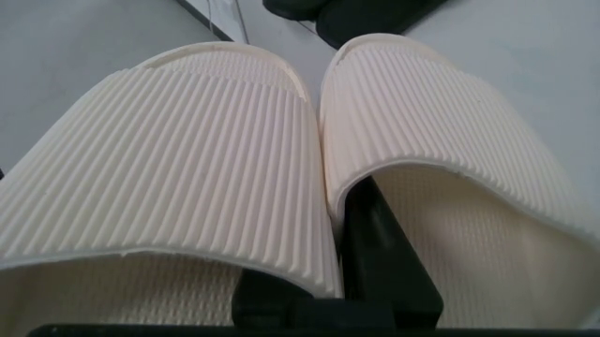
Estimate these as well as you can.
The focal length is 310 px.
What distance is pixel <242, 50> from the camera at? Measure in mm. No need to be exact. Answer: 147 millimeters
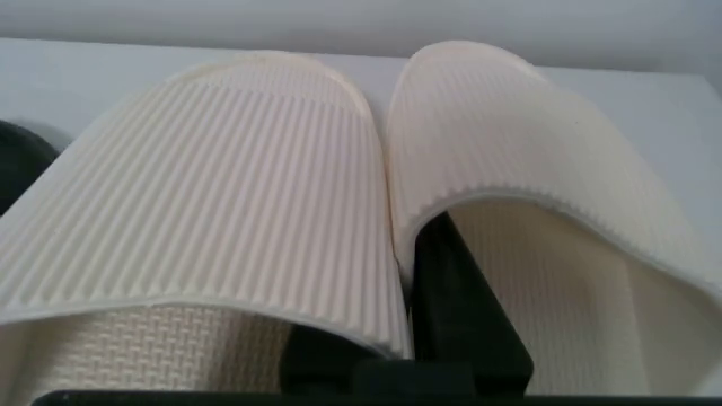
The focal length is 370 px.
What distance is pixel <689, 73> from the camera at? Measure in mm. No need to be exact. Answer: 247 millimeters
